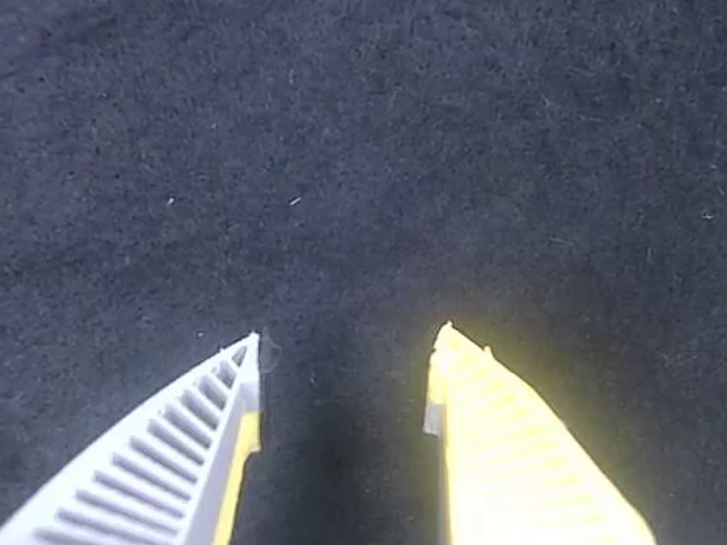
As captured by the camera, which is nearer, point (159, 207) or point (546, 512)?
point (546, 512)

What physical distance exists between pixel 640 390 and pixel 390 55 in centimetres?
10.0

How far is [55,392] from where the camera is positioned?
149 mm

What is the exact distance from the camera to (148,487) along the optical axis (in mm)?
88

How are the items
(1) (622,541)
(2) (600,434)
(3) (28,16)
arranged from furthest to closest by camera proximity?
(2) (600,434) → (3) (28,16) → (1) (622,541)

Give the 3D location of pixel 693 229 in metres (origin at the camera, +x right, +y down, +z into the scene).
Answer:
(0.080, -0.011, 0.176)

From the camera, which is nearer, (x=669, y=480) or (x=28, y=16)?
(x=28, y=16)

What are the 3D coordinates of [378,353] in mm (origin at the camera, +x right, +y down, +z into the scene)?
(3, 18, 163)

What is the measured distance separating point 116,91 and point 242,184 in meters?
0.032

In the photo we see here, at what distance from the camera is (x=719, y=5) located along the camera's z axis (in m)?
0.172

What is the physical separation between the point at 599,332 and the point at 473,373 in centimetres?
6.4

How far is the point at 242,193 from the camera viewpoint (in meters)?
0.154

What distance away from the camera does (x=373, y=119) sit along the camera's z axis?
0.158m

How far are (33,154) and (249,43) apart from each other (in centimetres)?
5.1

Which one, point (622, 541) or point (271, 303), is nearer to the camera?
point (622, 541)

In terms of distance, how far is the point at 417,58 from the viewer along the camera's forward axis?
6.27 inches

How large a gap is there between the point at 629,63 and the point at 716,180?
0.036 meters

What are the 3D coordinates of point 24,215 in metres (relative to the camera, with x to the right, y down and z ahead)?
(-0.070, -0.012, 0.146)

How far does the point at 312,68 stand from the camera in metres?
0.155

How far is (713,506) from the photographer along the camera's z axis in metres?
0.184

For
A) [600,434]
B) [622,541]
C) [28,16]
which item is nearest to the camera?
[622,541]

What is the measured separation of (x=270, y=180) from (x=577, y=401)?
0.294 feet

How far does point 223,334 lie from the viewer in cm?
15.5
